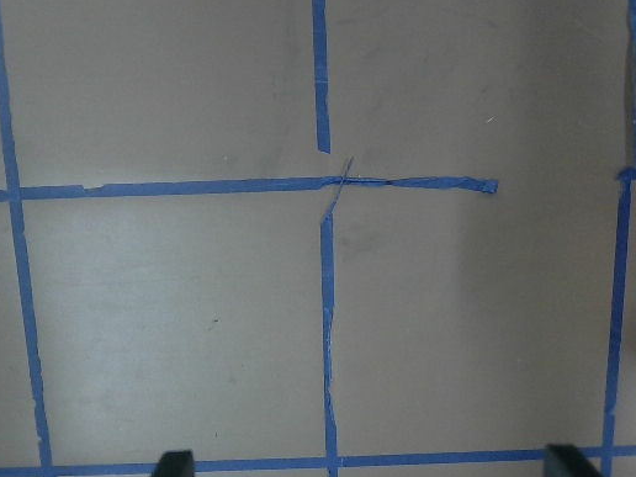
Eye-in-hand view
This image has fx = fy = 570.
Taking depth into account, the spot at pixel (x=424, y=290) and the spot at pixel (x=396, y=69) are 0.176 m apart.
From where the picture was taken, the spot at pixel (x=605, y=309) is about 0.472 m away.
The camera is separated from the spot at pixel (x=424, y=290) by 0.468 m.
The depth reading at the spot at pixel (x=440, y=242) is 0.462 m.
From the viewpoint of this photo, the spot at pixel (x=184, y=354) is 0.475 m away.
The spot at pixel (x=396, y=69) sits 0.441 m from the camera.
